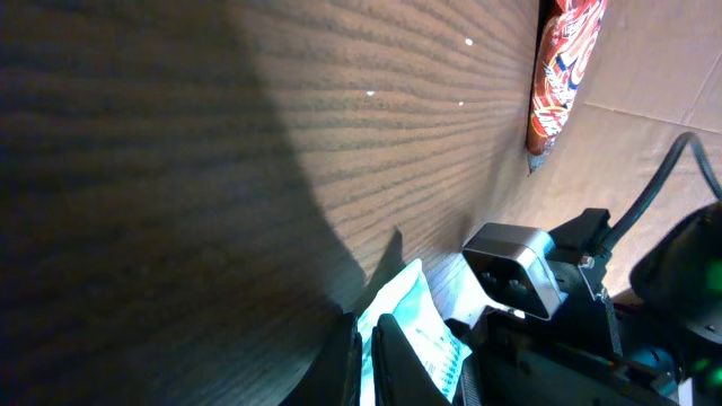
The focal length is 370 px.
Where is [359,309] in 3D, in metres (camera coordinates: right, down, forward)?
(-0.001, 0.029, 0.101)

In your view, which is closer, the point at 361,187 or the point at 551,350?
the point at 361,187

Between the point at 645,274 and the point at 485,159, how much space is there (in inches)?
4.68

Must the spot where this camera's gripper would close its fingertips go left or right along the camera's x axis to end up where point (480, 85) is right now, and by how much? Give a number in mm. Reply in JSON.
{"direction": "right", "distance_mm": 39}

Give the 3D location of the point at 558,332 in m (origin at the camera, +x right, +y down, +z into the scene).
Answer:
(0.108, 0.071, 0.201)

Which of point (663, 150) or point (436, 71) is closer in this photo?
point (436, 71)

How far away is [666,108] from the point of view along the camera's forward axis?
25.95 inches

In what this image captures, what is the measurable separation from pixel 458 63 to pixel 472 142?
4.5 centimetres

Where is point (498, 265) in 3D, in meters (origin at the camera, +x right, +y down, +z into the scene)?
(0.063, 0.029, 0.172)

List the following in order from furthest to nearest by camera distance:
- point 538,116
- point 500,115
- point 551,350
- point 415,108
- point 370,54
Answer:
point 538,116 > point 551,350 > point 500,115 > point 415,108 > point 370,54

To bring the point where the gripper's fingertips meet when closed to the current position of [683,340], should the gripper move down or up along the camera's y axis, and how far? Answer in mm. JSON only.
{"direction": "down", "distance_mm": 38}

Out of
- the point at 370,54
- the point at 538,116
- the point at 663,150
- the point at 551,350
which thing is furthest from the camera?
the point at 663,150

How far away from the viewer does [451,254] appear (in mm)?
179

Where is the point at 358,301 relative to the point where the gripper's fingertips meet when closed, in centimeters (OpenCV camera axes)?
(-0.1, -0.7, 0.3)

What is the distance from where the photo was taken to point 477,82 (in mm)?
117

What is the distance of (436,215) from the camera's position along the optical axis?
5.15 inches

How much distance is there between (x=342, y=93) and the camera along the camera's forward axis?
5.9 cm

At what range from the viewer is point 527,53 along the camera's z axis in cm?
15.9

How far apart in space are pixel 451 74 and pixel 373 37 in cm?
4.2

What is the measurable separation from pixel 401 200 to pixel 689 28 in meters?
0.813

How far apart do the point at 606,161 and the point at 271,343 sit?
32.69 inches

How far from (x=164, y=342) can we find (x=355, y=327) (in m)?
0.051

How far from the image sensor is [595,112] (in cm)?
71.7

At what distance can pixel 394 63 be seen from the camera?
0.070 meters

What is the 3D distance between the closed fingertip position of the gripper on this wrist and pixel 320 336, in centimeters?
1.2

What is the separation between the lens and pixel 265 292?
0.206 feet
